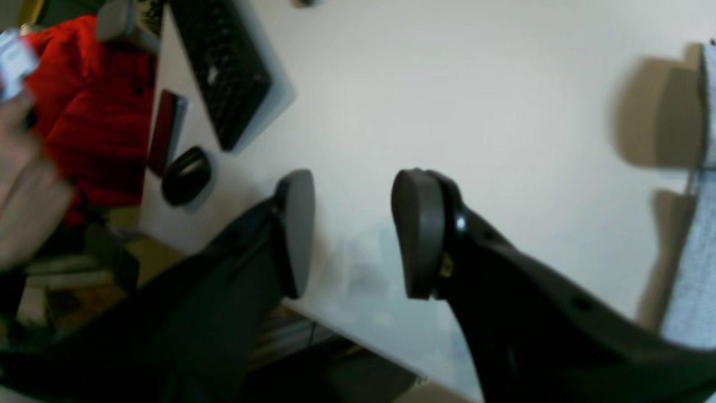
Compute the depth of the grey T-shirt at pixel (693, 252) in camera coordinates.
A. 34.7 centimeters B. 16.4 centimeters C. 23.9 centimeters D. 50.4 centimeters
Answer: B.
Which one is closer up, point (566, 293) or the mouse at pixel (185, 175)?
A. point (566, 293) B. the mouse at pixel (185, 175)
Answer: A.
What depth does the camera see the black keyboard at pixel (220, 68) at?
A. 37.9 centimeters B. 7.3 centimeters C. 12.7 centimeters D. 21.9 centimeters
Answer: A.
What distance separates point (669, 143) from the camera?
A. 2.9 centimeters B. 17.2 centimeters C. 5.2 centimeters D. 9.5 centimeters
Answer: B.
